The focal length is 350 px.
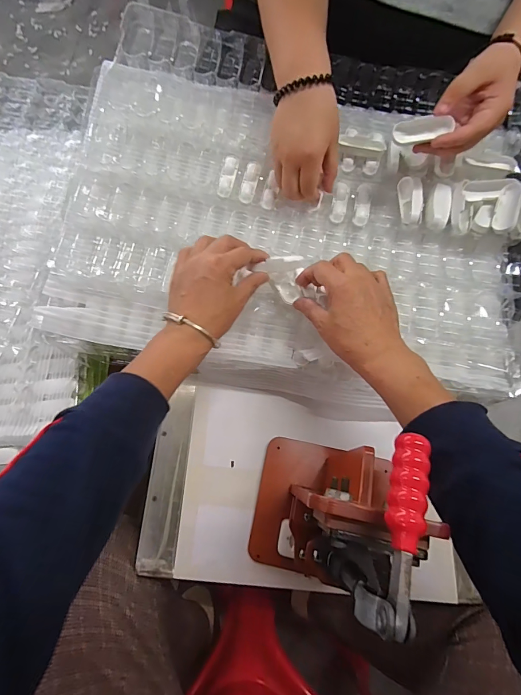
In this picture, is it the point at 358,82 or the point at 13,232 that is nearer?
the point at 358,82

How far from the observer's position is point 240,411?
465 mm

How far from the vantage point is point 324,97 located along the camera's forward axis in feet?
1.330

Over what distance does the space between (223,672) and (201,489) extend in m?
0.277

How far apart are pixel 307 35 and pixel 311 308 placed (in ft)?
1.090

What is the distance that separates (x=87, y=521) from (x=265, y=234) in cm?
39.3

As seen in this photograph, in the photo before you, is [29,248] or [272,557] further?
[29,248]

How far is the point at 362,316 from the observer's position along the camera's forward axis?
1.081 ft

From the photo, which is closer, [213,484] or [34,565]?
[34,565]

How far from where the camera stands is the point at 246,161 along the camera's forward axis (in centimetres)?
49.0

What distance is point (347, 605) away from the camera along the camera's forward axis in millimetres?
522

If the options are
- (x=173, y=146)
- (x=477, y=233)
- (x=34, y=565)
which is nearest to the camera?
(x=34, y=565)

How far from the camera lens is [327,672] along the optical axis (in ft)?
2.746

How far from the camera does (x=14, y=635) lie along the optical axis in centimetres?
17.8

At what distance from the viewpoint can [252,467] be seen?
445mm

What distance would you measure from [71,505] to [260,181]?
1.442 feet

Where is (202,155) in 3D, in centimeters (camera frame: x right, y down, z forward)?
(-8.0, -26.6, 49.1)

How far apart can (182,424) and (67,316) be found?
0.660ft

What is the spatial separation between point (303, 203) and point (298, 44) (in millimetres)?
175

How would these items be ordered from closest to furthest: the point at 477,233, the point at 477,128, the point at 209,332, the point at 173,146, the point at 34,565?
1. the point at 34,565
2. the point at 209,332
3. the point at 477,128
4. the point at 477,233
5. the point at 173,146

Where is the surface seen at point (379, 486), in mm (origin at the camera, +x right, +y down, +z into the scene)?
(144, 168, 429)

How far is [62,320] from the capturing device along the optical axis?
444 millimetres

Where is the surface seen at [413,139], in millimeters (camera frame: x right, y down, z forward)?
(175, -238, 407)
